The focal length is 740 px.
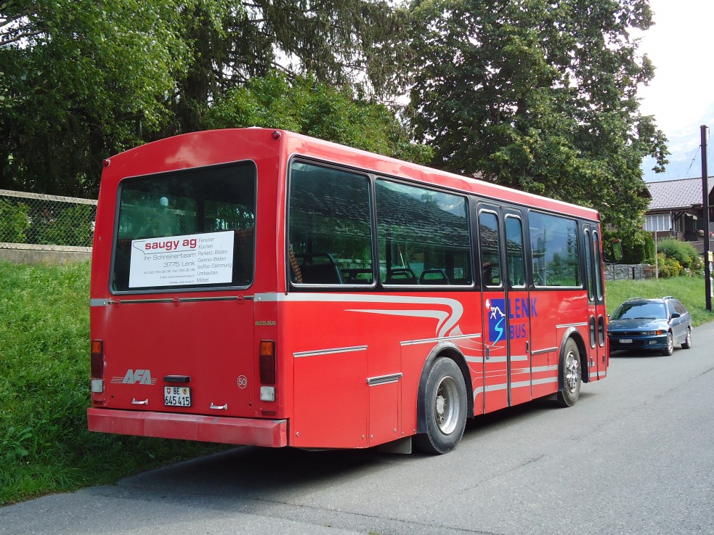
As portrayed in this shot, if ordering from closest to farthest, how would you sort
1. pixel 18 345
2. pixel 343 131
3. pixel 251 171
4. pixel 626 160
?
pixel 251 171
pixel 18 345
pixel 343 131
pixel 626 160

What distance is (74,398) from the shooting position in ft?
26.4

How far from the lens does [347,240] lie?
22.5 ft

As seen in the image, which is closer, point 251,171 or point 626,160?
point 251,171

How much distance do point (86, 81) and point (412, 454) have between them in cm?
1073

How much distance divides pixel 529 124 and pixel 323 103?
11013 millimetres

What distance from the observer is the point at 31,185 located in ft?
65.6

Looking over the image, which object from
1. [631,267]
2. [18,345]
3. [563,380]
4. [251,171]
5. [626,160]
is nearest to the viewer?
[251,171]

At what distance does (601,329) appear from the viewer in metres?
12.9

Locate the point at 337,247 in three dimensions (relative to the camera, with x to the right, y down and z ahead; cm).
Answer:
(-18, -18, 674)

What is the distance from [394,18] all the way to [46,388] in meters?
17.2

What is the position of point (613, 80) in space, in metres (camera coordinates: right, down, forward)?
(9.83, -7.16, 28.56)

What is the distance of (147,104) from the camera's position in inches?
607

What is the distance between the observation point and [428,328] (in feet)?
26.1

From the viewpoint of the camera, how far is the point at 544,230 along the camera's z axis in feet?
36.2

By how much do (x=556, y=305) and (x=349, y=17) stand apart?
1332 centimetres

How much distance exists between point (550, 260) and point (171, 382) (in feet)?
21.2

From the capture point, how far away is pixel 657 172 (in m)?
30.8

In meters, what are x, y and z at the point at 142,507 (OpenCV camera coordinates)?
(-1.75, 1.97, 6.10)

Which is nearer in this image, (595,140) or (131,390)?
(131,390)

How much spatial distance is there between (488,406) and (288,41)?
1516cm

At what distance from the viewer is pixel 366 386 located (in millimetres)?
6915
